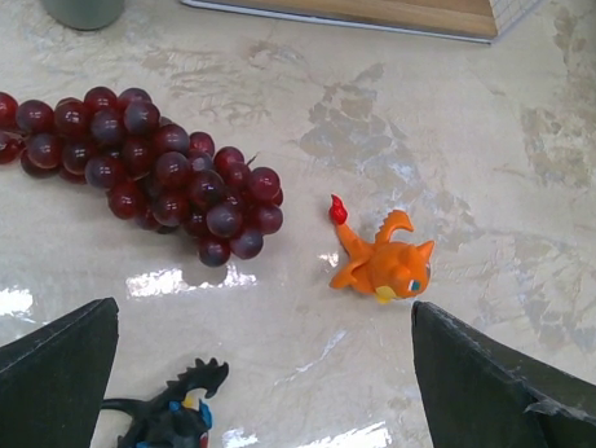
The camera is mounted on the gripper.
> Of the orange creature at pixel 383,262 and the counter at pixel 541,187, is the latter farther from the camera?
Yep.
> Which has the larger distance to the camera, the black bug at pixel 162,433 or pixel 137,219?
pixel 137,219
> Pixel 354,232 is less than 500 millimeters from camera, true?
Yep.
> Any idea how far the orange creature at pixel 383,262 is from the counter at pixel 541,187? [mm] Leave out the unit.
220
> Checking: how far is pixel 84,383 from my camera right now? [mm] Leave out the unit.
121
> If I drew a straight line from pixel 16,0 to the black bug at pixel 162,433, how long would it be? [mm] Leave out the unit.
299
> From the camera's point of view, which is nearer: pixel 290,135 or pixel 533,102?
pixel 290,135
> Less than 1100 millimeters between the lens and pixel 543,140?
Yep.
